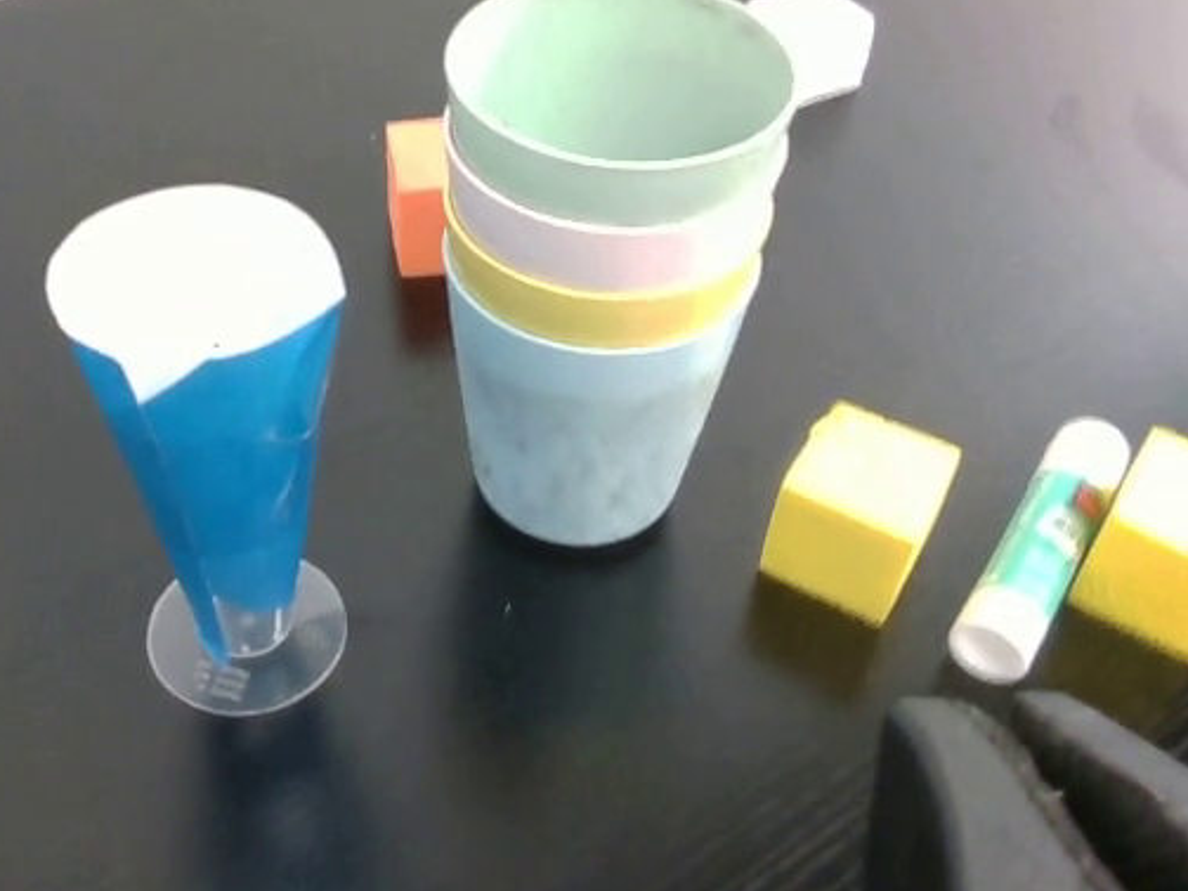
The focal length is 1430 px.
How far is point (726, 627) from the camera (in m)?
0.38
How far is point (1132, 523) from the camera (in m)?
0.37
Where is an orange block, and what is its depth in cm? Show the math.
Location: (416, 140)
Edges: (414, 121), (420, 275)
Size in the image = √((420 - 414)² + (275 - 121)²) = 154 px
Real size ≈ 5.0 cm
Depth = focal length × real size / size in the image = 1430 × 5.0 / 154 = 46.4 cm
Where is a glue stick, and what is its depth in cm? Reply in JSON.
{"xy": [997, 634], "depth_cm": 36.5}
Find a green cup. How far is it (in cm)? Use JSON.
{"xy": [619, 98], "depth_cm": 35.0}
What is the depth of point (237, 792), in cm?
34.7
